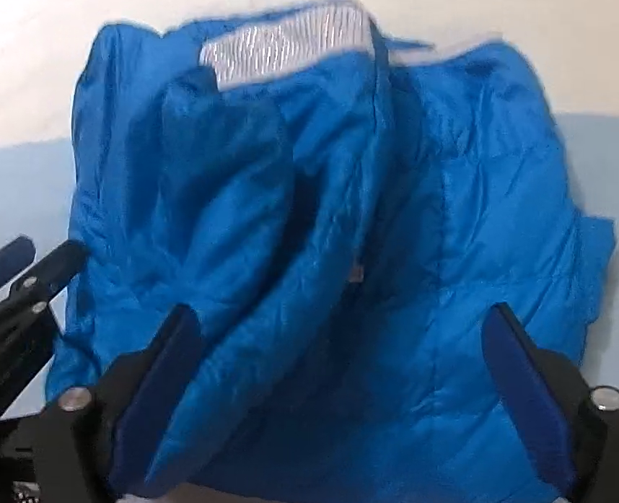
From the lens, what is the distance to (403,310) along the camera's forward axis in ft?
0.671

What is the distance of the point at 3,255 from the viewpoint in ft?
0.673

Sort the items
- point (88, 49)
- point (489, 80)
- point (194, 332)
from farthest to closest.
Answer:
point (88, 49) → point (489, 80) → point (194, 332)

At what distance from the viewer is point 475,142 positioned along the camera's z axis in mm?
214

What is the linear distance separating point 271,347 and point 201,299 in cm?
3.3

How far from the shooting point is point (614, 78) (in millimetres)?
240

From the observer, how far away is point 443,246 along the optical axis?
20.5 centimetres

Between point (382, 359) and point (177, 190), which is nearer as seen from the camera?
point (177, 190)

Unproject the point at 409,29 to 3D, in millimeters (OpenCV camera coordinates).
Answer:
(69, -155, 279)

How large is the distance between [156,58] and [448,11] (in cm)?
20.9

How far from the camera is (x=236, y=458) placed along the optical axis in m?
0.208

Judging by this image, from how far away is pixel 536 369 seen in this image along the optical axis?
0.085 meters

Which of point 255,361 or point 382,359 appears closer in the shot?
point 255,361

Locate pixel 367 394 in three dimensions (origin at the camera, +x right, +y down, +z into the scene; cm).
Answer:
(2.6, 6.7, 20.0)

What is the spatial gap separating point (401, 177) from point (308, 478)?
6.17 inches

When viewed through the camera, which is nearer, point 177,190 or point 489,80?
point 177,190

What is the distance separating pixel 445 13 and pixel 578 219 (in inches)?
6.99

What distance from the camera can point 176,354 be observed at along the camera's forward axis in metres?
0.102

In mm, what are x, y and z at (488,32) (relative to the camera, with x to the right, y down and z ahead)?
(124, -151, 265)

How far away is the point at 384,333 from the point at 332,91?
11.1 cm

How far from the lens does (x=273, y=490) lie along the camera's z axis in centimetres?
20.7

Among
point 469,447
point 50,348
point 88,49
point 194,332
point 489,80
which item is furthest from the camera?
point 88,49

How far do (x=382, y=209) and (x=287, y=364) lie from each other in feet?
0.284
